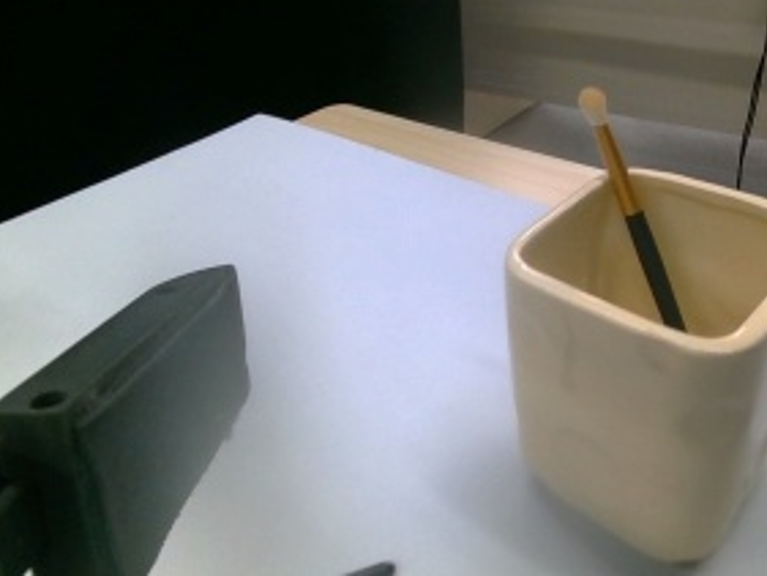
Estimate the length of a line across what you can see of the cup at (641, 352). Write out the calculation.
Real size ≈ 12.8 cm
Edges: (594, 517), (690, 181)
Apparent size = √((690 - 594)² + (517 - 181)²) = 349 px
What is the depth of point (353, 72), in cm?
130.4
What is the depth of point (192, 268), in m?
0.41
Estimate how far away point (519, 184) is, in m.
0.50
